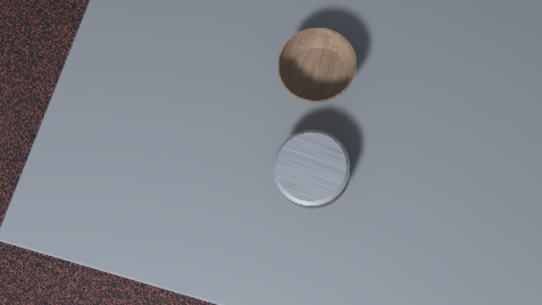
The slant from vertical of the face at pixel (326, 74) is 90 degrees.
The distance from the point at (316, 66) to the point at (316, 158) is 12.3 cm.
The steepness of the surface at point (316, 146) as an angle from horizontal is 0 degrees.
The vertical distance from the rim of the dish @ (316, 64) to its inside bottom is 2.9 cm.
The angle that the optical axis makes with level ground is 74 degrees.
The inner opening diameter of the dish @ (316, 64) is 8.8 cm.
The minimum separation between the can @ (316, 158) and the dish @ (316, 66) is 3.2 cm.
